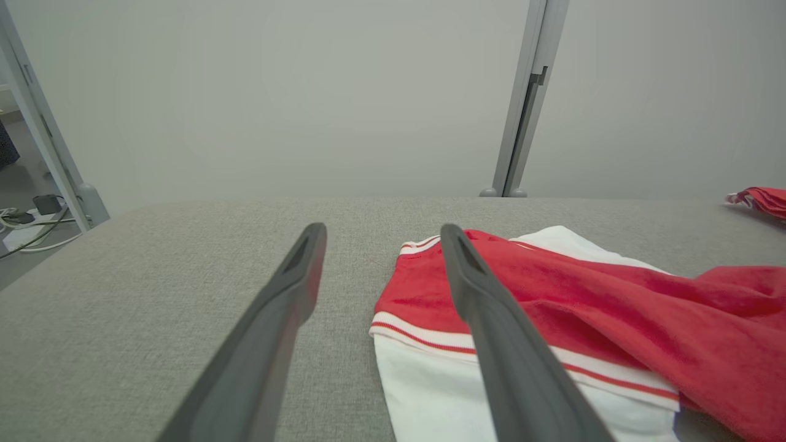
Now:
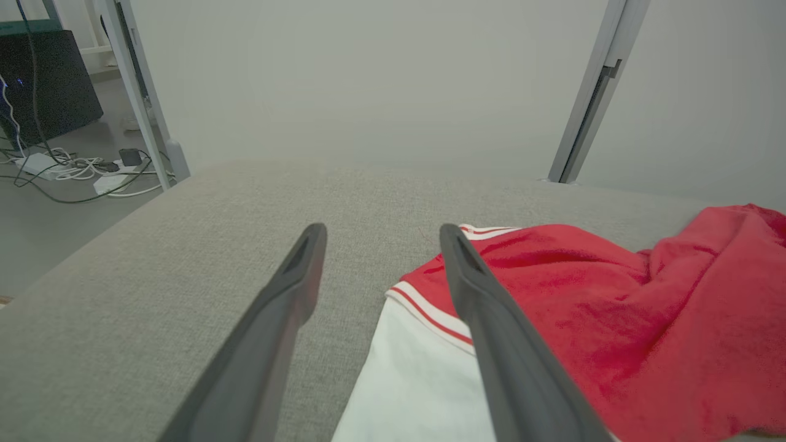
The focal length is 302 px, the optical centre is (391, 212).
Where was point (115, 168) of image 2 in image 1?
[30, 219]
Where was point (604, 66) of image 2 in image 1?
[532, 74]
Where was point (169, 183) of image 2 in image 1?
[89, 227]
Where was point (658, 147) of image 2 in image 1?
[592, 148]
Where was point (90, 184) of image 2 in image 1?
[2, 240]
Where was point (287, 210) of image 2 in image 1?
[184, 270]
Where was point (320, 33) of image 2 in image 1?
[237, 57]
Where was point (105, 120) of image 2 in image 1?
[23, 163]
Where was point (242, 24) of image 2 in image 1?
[149, 52]
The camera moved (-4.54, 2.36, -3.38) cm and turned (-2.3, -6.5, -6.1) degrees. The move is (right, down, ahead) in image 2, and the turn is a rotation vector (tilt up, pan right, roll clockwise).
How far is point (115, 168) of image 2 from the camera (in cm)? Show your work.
Match in image 1: (30, 219)
Lens distortion: too large to triangulate
Depth ≈ 109.7 cm
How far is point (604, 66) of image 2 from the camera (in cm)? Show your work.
Match in image 1: (532, 74)
Lens distortion: small
With the camera's turn undone = (532, 74) rotated by (2.3, 6.5, 6.1) degrees = (596, 68)
Disparity in x = 596 - 604 = -8 px, too small to triangulate
Depth ≈ 57.4 cm
